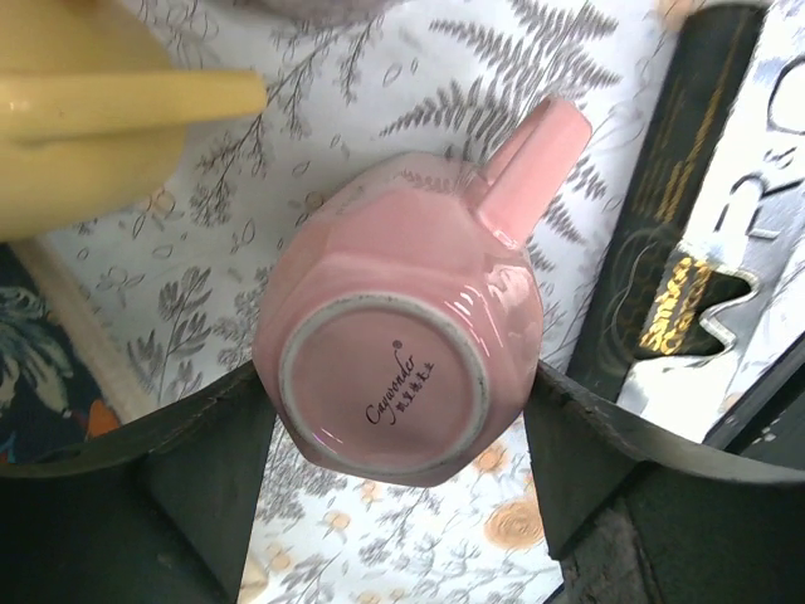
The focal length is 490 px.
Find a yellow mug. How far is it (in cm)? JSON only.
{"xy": [98, 110], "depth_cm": 11.9}
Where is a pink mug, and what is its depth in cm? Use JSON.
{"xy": [398, 340], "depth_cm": 10.2}
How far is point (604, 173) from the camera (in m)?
0.209
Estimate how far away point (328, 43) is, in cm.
18.5
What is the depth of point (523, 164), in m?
0.121
